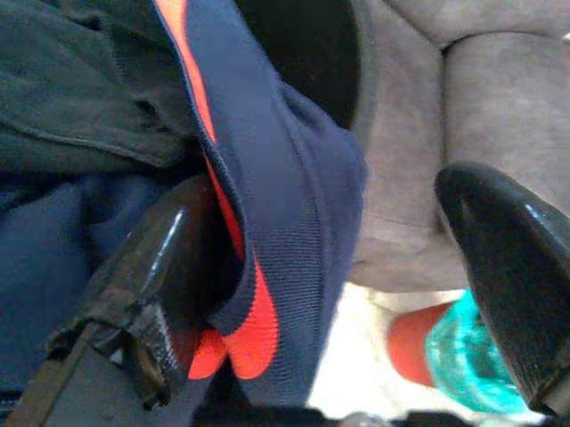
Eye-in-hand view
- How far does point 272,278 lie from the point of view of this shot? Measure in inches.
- 2.9 in
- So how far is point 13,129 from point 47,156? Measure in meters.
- 0.012 m
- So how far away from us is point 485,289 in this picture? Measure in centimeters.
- 8.1 cm
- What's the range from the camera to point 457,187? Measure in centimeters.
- 9.4 cm
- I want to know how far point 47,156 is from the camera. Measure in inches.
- 3.9 in
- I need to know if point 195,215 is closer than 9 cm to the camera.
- yes
